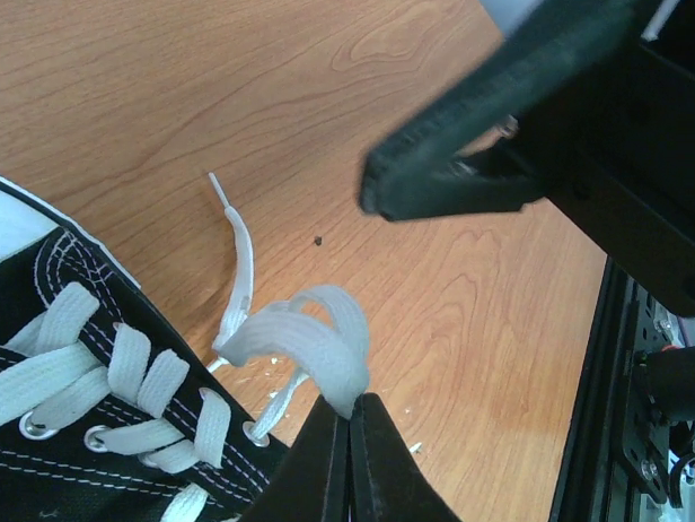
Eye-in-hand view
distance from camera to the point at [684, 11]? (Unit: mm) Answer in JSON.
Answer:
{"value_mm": 100}
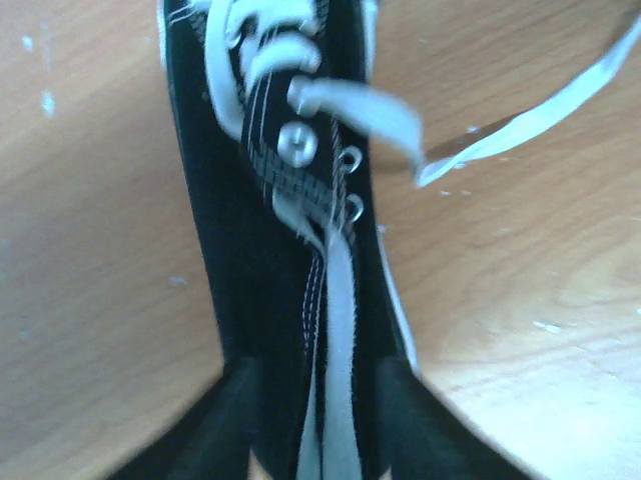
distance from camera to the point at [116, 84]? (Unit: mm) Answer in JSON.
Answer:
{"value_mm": 197}
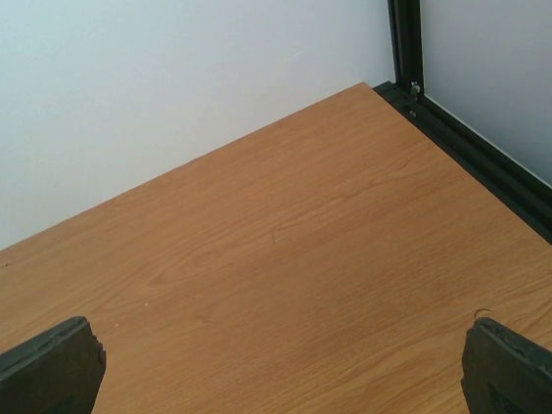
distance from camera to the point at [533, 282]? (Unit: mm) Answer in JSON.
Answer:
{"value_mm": 295}
